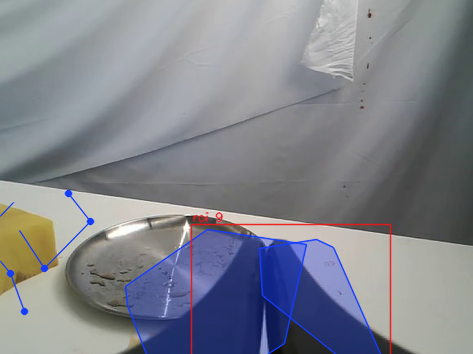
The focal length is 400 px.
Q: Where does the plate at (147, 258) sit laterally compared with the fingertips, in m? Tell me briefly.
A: It comes to 0.141 meters left.
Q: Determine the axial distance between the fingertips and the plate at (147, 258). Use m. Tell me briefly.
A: Around 0.345 meters forward.
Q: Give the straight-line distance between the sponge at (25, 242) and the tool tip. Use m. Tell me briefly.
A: Around 0.420 meters, I'd say.
